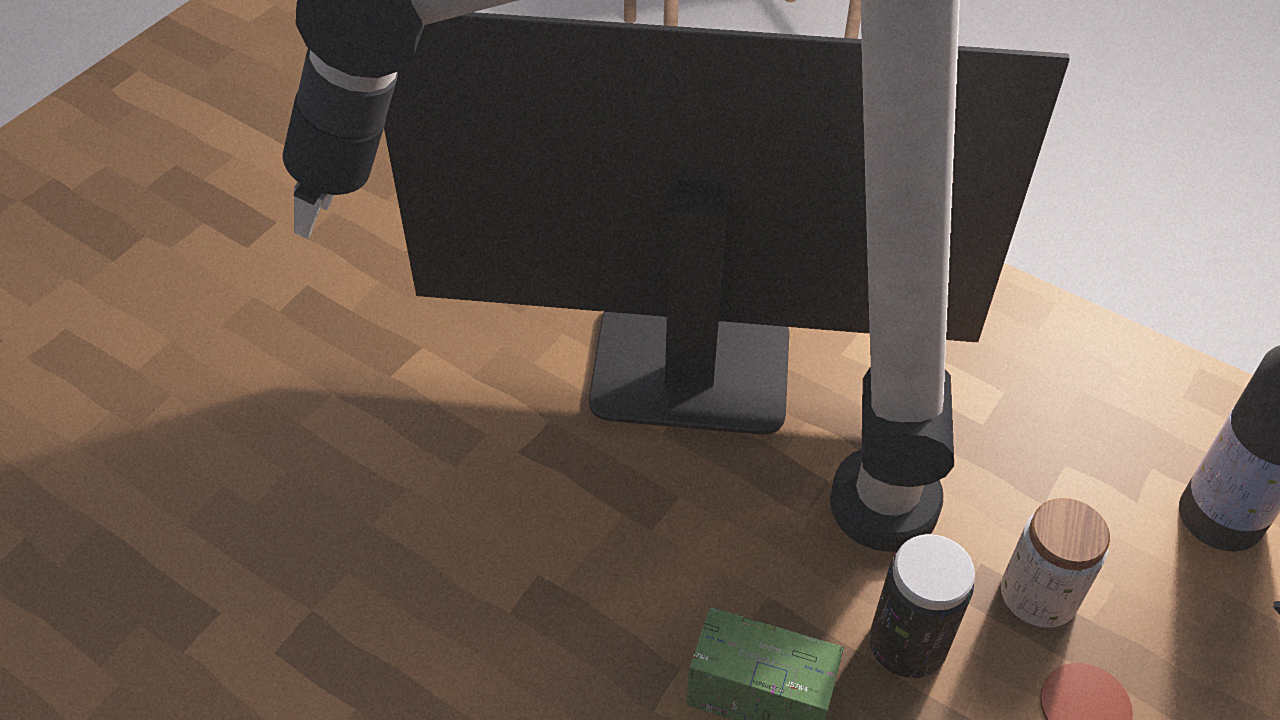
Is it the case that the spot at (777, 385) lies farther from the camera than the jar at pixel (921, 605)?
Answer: Yes
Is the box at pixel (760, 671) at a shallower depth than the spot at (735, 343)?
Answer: Yes
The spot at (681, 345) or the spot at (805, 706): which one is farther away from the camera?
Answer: The spot at (681, 345)
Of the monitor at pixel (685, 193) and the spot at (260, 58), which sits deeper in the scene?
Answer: The spot at (260, 58)
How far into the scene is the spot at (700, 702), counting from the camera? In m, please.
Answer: Approx. 1.23 m
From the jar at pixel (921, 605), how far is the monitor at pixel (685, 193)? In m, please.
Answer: Approx. 0.45 m
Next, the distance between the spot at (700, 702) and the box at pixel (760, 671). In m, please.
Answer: Approx. 0.08 m
